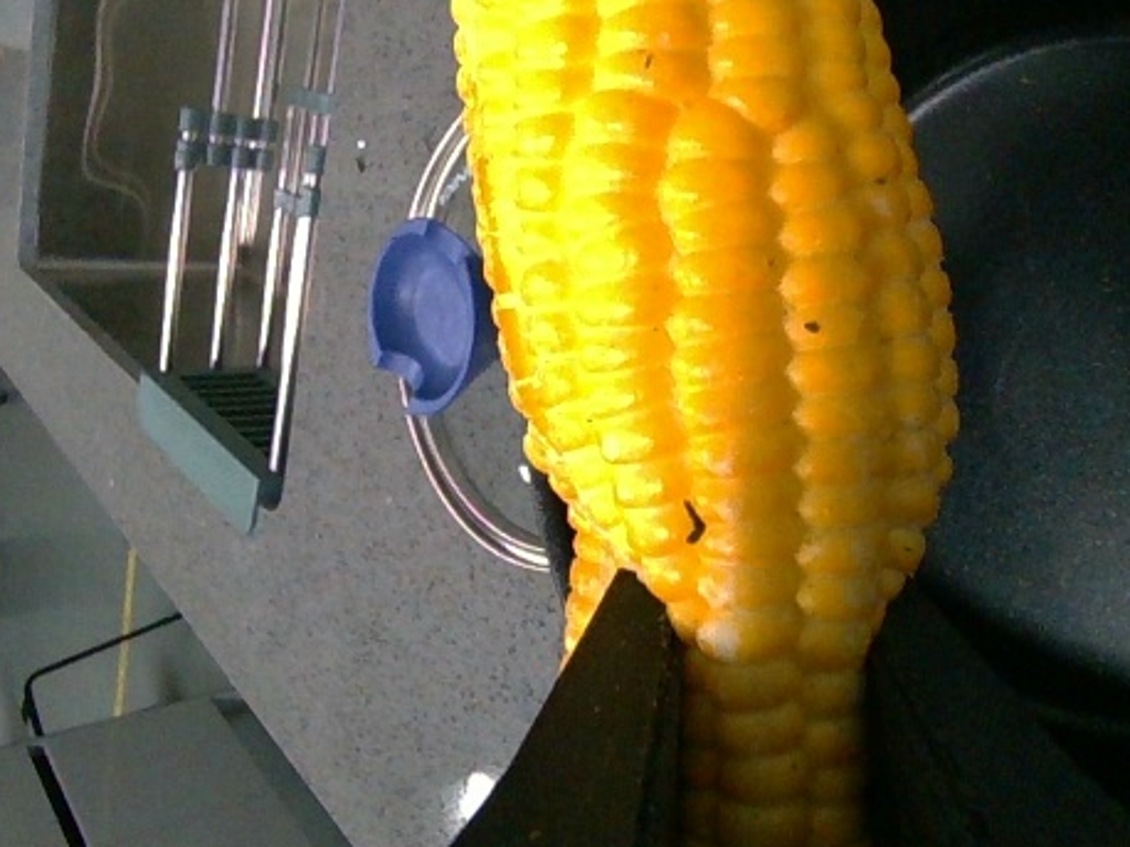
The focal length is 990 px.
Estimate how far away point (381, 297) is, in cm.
32.6
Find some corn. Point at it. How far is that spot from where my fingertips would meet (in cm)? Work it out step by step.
Where the fingertips would meet: at (722, 543), depth ~ 10.0 cm
Corn: at (701, 201), depth ~ 7.9 cm
Forward = object depth - fingertip depth = 7.9 - 10.0 = -2.1 cm
Right of the fingertips ~ -0.3 cm
Down from the fingertips ~ -3.2 cm
Total distance = sqrt(forward**2 + right**2 + down**2) = sqrt((-2.1)**2 + (-0.3)**2 + (-3.2)**2) = 3.8 cm
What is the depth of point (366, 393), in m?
0.437
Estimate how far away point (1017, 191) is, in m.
0.215
